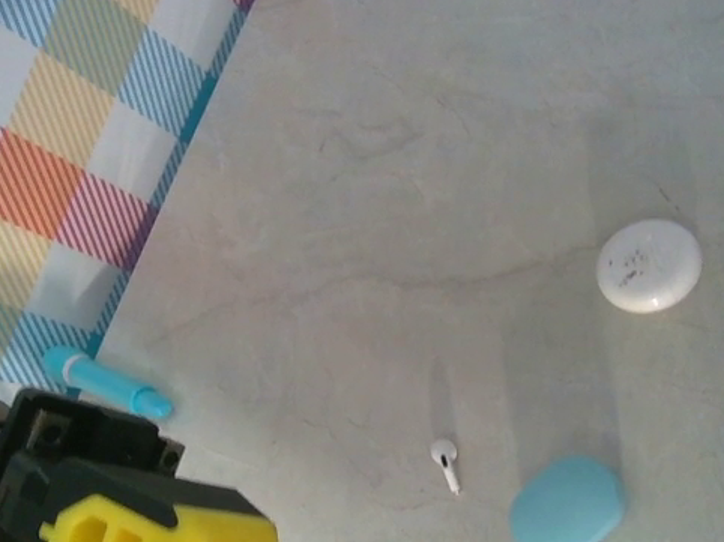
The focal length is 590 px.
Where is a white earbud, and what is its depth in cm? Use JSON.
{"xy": [448, 464], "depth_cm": 35.5}
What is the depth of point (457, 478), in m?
0.360
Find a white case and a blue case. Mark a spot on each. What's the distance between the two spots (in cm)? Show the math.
White case: pixel (649, 266), depth ≈ 29.9 cm
Blue case: pixel (567, 509), depth ≈ 29.1 cm
Difference in the image plane ≈ 13.0 cm
Depth difference = 29.9 - 29.1 = 0.8 cm
Total distance = √(difference in the image plane² + depth difference²) = √(13.0² + 0.8²) = 13.0 cm
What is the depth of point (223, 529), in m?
0.143
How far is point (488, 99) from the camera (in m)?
0.417
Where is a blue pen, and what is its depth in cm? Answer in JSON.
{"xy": [108, 385], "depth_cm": 59.5}
